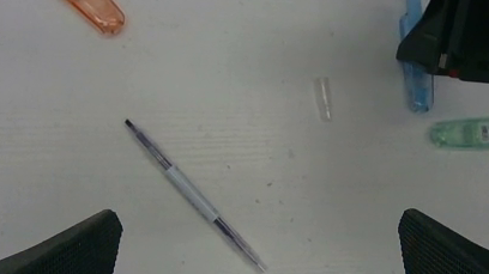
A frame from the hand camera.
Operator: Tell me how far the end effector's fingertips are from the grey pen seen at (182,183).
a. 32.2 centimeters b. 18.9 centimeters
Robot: b. 18.9 centimeters
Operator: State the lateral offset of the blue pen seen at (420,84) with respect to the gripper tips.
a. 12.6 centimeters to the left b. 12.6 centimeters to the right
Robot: b. 12.6 centimeters to the right
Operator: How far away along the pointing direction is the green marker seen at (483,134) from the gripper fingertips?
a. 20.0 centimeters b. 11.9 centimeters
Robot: a. 20.0 centimeters
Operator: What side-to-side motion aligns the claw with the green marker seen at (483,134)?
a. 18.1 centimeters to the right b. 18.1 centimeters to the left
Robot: a. 18.1 centimeters to the right
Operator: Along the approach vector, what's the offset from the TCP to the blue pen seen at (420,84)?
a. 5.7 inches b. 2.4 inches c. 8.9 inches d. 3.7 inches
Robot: c. 8.9 inches
